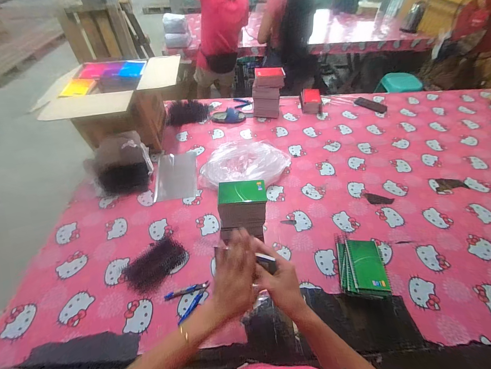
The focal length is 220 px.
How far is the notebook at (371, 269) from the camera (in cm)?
58.4
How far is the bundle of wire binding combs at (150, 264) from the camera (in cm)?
66.8
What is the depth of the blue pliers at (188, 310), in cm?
60.8
